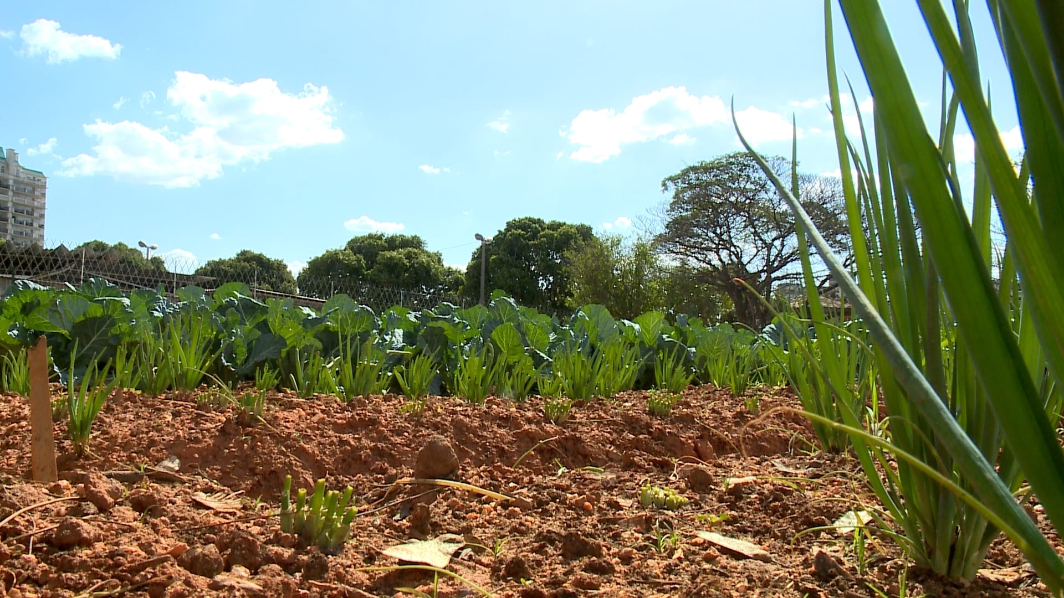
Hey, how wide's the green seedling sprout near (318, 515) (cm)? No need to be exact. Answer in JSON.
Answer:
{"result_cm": 8}
